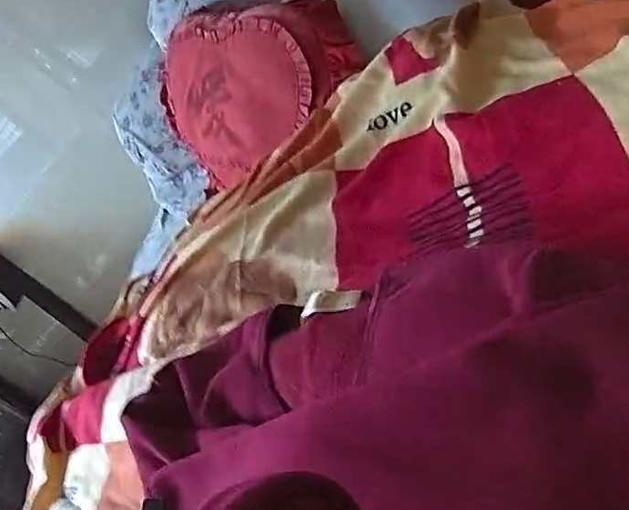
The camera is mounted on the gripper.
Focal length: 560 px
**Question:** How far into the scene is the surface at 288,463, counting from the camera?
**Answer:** 28.7 centimeters.

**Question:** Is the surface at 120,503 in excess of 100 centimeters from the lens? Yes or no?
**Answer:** No.

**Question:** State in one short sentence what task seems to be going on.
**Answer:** A piece of clothing seems to be being laid out or folded on a bed.

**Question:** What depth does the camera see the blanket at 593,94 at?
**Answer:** 37.5 centimeters.

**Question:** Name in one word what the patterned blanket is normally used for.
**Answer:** Warmth

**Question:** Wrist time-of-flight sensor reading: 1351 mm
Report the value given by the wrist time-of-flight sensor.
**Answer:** 1351 mm

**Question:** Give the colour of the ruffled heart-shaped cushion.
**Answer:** Pinkish red

